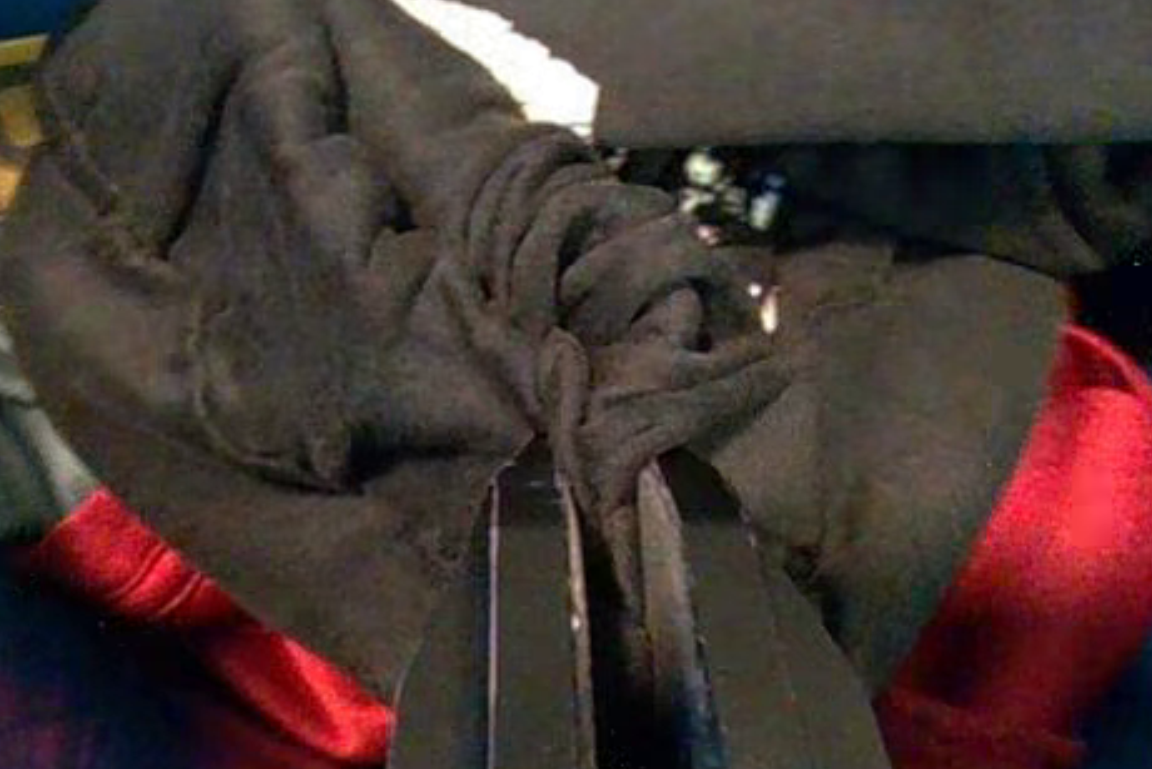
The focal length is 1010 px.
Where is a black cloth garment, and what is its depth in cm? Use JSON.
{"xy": [301, 271], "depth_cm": 13.4}
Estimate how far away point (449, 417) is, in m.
0.117
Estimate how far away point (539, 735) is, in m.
0.066
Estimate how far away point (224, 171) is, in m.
0.152
